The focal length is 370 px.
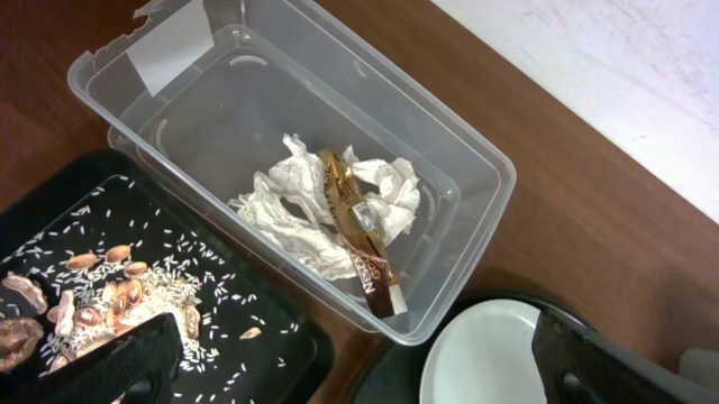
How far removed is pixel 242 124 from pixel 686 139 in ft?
1.740

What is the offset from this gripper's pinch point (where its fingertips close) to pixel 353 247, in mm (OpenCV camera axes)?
(-6, 7, 238)

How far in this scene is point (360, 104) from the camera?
0.395 metres

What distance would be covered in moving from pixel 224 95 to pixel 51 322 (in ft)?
0.815

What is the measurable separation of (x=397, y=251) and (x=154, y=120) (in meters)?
0.273

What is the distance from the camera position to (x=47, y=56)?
347mm

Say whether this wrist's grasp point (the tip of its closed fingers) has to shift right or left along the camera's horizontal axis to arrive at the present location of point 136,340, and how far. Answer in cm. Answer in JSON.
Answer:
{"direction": "left", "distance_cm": 4.7}

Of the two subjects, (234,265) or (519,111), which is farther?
(519,111)

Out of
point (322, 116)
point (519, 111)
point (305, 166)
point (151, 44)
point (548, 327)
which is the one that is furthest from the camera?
point (519, 111)

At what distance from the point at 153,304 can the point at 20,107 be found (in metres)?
0.221

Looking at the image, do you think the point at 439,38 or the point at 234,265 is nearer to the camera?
the point at 234,265

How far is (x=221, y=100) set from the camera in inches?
14.81

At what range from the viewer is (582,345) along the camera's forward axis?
75 millimetres

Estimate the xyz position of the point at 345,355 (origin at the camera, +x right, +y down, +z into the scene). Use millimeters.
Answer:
(-14, 143, 341)

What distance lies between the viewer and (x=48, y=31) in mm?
354

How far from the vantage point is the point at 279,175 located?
0.360 m

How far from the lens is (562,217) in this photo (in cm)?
45.0

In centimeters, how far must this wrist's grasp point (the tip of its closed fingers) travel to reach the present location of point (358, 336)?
27.0

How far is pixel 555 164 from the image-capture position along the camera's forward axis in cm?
46.9

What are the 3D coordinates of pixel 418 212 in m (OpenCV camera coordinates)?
(0.063, 0.010, 0.396)

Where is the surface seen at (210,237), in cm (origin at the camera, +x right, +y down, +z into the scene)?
(-13.8, 3.2, 33.6)

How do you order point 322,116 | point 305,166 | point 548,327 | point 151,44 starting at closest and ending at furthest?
point 548,327, point 151,44, point 305,166, point 322,116

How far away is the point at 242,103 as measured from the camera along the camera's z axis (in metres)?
0.380

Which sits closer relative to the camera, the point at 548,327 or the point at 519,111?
the point at 548,327

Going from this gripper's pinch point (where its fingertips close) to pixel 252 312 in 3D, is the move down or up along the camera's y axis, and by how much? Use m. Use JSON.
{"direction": "down", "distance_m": 0.065}

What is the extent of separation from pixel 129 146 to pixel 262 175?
0.127 metres

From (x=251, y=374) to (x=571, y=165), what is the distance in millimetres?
450
